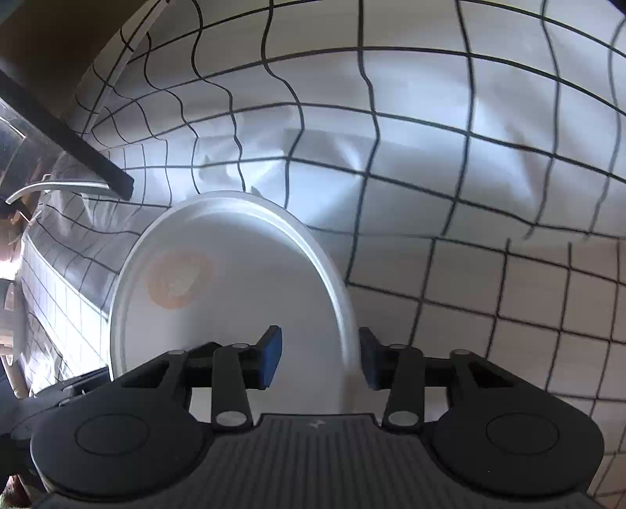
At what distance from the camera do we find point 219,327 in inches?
6.10

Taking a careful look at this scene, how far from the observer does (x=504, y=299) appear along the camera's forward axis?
14.0cm

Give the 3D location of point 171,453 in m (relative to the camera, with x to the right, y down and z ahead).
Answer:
(-0.027, 0.035, 0.041)

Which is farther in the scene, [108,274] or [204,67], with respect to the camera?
[108,274]

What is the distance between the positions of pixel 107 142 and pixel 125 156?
3.3cm

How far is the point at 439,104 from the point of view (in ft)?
0.366

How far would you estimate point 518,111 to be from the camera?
93 millimetres

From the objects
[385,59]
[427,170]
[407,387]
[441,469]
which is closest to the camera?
[441,469]

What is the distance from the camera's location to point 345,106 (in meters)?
0.141

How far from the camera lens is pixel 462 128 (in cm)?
11.4

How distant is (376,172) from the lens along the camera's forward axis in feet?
0.479

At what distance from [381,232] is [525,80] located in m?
0.117

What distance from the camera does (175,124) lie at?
20.1 cm

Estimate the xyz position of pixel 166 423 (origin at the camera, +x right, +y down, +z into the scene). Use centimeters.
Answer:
(-3.2, 3.4, 4.9)

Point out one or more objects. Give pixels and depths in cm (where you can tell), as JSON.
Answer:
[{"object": "orange-brown ring stain", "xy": [180, 280]}, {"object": "black bar", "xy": [66, 129]}, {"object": "white plate", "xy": [234, 274], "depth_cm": 14.8}, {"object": "cloth", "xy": [469, 195], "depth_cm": 13.3}, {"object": "metal handle", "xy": [59, 185]}]

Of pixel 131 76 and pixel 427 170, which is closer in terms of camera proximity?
pixel 427 170

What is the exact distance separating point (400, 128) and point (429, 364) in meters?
0.110

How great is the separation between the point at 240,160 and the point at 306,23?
102mm
